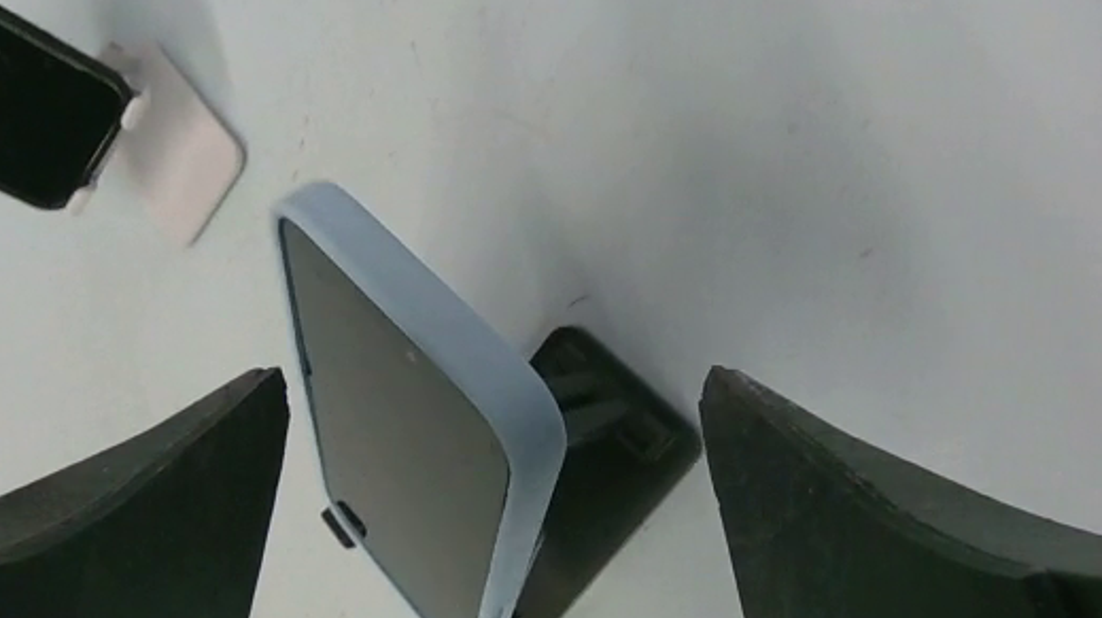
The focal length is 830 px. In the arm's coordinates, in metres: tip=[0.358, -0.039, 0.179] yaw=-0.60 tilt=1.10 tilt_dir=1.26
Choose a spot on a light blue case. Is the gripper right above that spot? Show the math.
Light blue case: at (444, 328)
Going straight down, the gripper lands at: (493, 385)
Gap right in the image ≈ -0.001 m
Gap up in the image ≈ 0.008 m
Image right, in the arm's axes = (cos(yaw), sin(yaw)) = (cos(-0.60), sin(-0.60)) = (0.825, -0.565)
Image up, in the arm's axes = (-sin(yaw), cos(yaw)) = (0.565, 0.825)
Move = gap right × image right + gap up × image up = -0.001 × (0.825, -0.565) + 0.008 × (0.565, 0.825) = (0.004, 0.007) m
Goal = tip + move = (0.358, -0.039) + (0.004, 0.007) = (0.362, -0.032) m
Distance to move = √(0.004² + 0.007²) = 0.008 m
Lined up (within 0.02 m)? 0.008 < 0.02, so yes
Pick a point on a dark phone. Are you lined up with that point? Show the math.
Dark phone: at (49, 105)
Going straight down, the gripper lands at: (493, 385)
Gap right in the image ≈ -0.262 m
Gap up in the image ≈ 0.126 m
Image right, in the arm's axes = (cos(yaw), sin(yaw)) = (cos(-0.60), sin(-0.60)) = (0.825, -0.565)
Image up, in the arm's axes = (-sin(yaw), cos(yaw)) = (0.565, 0.825)
Move = gap right × image right + gap up × image up = -0.262 × (0.825, -0.565) + 0.126 × (0.565, 0.825) = (-0.145, 0.252) m
Goal = tip + move = (0.358, -0.039) + (-0.145, 0.252) = (0.213, 0.213) m
Distance to move = √((-0.145)² + 0.252²) = 0.291 m
Lined up (within 0.02 m)? 0.291 ≥ 0.02, so no
